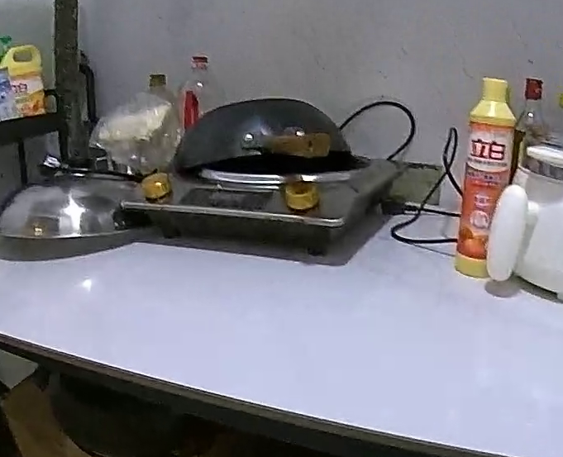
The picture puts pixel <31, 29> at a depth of 114.5 centimeters.
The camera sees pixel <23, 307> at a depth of 51.9 centimeters.
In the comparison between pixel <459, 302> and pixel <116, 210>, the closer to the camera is pixel <459, 302>.
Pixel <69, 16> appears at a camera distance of 109.8 centimeters.
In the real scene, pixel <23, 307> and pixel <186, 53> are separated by 74.9 centimeters, point to point.
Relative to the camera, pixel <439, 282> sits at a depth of 55.6 centimeters.
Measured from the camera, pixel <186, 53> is 109.3 centimeters away.
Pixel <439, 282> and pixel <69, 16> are 106.7 centimeters apart.
